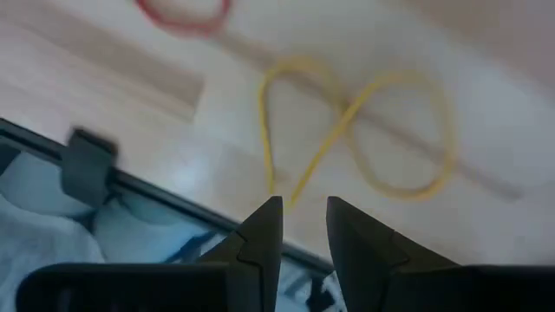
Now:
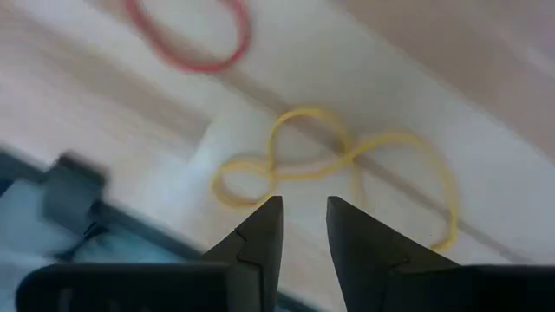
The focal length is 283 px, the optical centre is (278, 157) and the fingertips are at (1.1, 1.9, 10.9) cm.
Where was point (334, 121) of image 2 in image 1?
[323, 71]
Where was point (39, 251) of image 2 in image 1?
[60, 214]
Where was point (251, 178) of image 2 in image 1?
[248, 139]
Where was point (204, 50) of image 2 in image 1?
[191, 10]
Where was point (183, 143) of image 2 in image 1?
[182, 108]
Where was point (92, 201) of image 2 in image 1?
[106, 171]
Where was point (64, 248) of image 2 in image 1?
[85, 211]
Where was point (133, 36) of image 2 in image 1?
[126, 2]
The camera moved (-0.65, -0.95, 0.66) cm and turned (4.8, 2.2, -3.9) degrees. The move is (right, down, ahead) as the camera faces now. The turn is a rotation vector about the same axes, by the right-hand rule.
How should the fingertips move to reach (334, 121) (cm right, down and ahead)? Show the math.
Match in image 1: (323, 71)
Lens distortion: small
With the camera's turn undone = (323, 71) rotated by (-4.8, -2.2, 3.9) degrees = (316, 99)
Parallax in y = 99 - 121 = -22 px
Pixels from centre = 99 - 157 = -58 px
Depth = (focal length * move down - pixels from centre * move ahead) / parallax = (283 * (-0.95) - (-58) * 0.66) / (-22) = (-268.85 - (-38.28)) / (-22) = -230.57 / (-22) = 10.5 cm
Right of the camera = (x - centre x) * depth / focal length = (334 - 278) * 10.5 / 283 = 2.1 cm
Down from the camera = (y - centre y) * depth / focal length = (121 - 157) * 10.5 / 283 = -1.3 cm
Offset = (right, down, depth) - fingertips = (2.1, -1.3, 10.5) - (1.1, 1.9, 10.9) = (1.0, -3.2, -0.4) cm
Between the fingers? no
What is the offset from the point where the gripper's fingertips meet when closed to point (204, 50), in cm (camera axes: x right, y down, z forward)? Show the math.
Match in image 1: (191, 10)
Lens distortion: small, but the point shifts too little to triangulate reliably
Depth ~ 10.1 cm
Right of the camera = (x - centre x) * depth / focal length = (204 - 278) * 10.1 / 283 = -2.6 cm
Down from the camera = (y - centre y) * depth / focal length = (50 - 157) * 10.1 / 283 = -3.8 cm
Offset = (right, down, depth) - fingertips = (-2.6, -3.8, 10.1) - (1.1, 1.9, 10.9) = (-3.7, -5.7, -0.8) cm
Between the fingers? no
